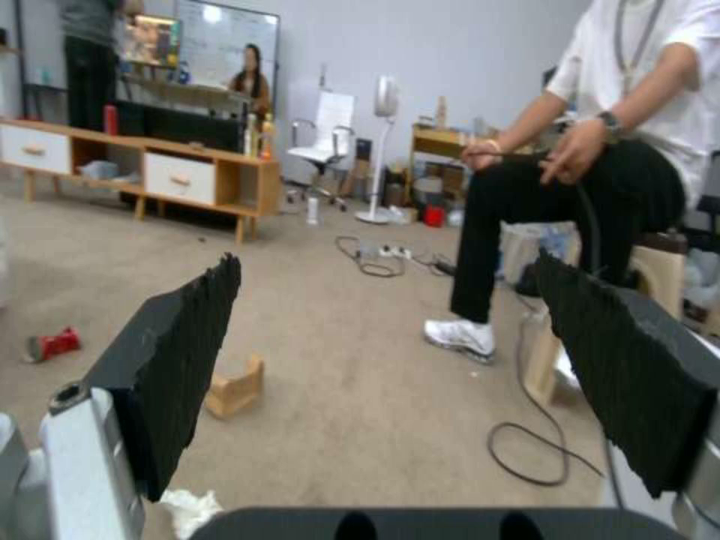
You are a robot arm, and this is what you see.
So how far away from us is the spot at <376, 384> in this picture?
Close to 111.5 cm.
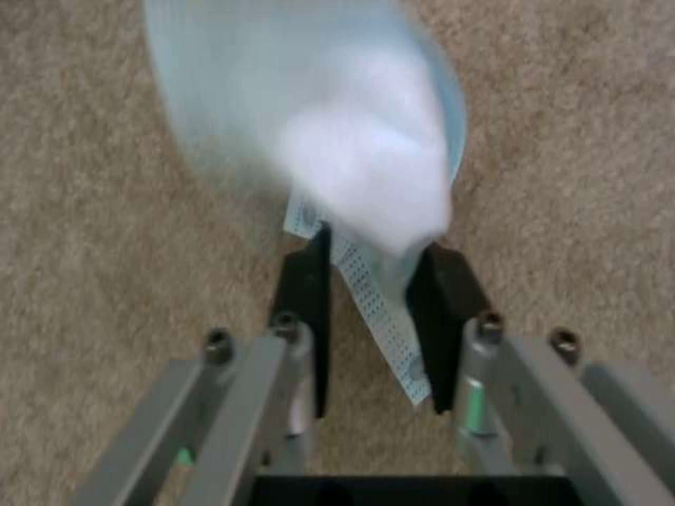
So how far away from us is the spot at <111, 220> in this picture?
Close to 14.8 cm.
